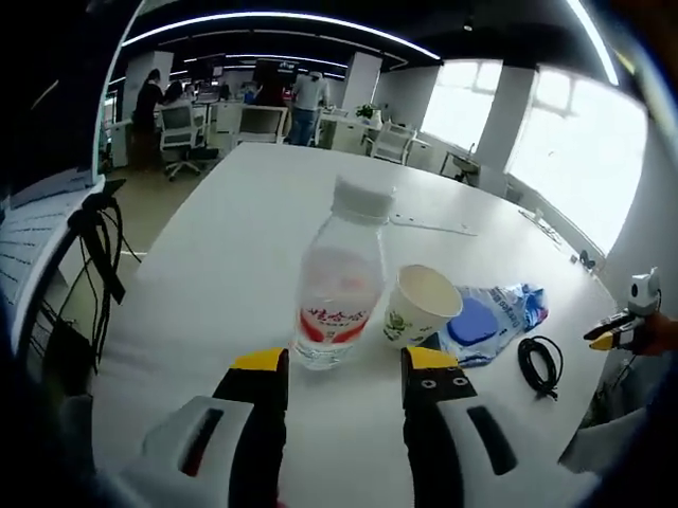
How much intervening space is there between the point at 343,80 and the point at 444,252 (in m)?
6.236

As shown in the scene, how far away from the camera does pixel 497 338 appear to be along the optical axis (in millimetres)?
264

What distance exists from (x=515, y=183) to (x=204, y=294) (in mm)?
3173

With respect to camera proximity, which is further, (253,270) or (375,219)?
(253,270)

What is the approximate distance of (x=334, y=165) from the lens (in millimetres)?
737

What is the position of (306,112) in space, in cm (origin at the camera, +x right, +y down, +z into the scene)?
(-46.5, -165.0, 224.6)

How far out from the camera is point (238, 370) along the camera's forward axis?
0.260 feet

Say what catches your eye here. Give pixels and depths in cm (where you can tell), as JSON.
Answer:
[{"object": "white tabletop", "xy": [254, 212], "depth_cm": 38.8}, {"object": "white paper cup", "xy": [417, 307], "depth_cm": 18.1}, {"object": "clear plastic water bottle", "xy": [339, 286]}, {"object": "coiled black cable", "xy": [540, 365]}]

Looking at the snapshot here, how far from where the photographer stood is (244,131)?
167.4cm

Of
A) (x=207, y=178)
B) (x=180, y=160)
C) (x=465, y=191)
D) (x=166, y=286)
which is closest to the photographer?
(x=166, y=286)

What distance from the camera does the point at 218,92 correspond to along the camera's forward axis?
2.199 metres

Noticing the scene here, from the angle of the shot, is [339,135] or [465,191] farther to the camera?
[339,135]

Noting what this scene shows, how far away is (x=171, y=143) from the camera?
1.721m

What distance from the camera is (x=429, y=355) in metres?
0.094

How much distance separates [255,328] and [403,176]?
813 mm

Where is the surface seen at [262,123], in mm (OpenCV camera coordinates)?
(-751, -1156, 1662)

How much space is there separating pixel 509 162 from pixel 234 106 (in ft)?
17.018

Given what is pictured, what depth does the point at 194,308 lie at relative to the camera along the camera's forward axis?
0.672 feet
